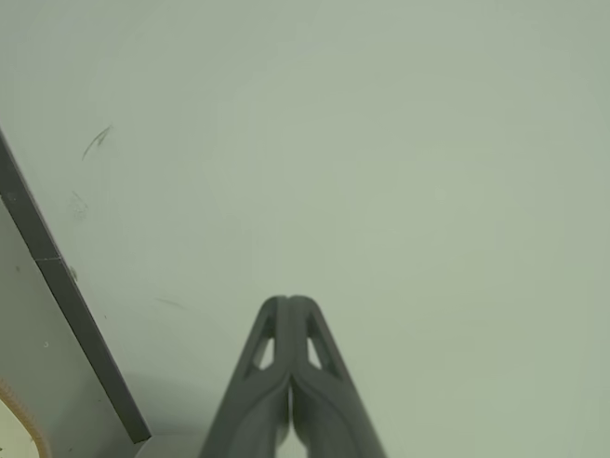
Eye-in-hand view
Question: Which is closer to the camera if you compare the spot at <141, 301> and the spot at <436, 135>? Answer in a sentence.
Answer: The spot at <436, 135> is nearer.

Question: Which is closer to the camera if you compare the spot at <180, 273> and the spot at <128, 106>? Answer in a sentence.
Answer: The spot at <128, 106> is nearer.

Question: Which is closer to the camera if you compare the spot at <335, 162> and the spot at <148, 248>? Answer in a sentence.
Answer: The spot at <335, 162> is nearer.

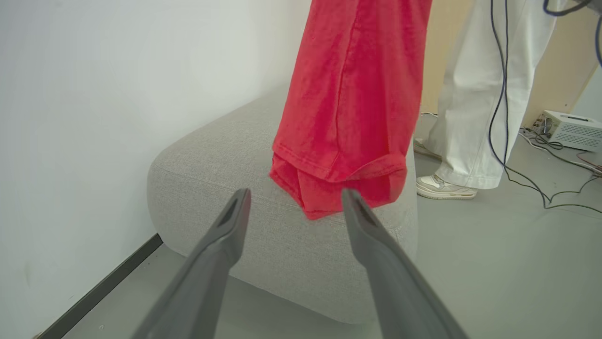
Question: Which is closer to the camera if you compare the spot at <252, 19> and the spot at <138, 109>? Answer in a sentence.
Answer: The spot at <138, 109> is nearer.

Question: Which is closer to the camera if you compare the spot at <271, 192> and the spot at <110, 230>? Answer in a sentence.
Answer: The spot at <271, 192> is nearer.

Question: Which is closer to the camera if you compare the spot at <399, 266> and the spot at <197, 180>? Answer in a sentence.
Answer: The spot at <399, 266> is nearer.

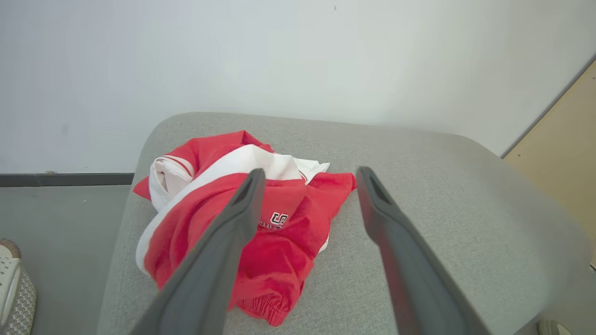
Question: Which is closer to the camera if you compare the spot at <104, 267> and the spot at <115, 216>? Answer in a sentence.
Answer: The spot at <104, 267> is nearer.

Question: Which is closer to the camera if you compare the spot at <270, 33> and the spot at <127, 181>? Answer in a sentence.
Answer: The spot at <270, 33> is nearer.

